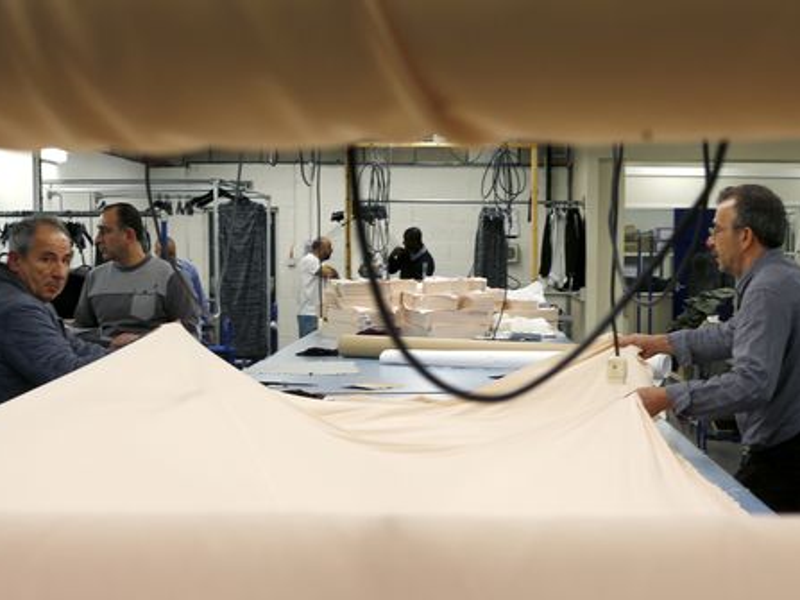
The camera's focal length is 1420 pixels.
Relative to the camera, the surface at 416,110 sits at a depth of 1.95 m.
The camera sees the man with glasses seen at 763,360 at a depth of 4.00 m.
The z-distance from the camera to the surface at 698,15 is 1.88 m.
In camera coordinates, the surface at 33,77 has a depth of 1.94 m.
From the viewpoint of this photo, the surface at 20,65 is 1.93 m away.
Between the surface at 698,15 and the man with glasses seen at 763,360, the distance is 2.25 m.
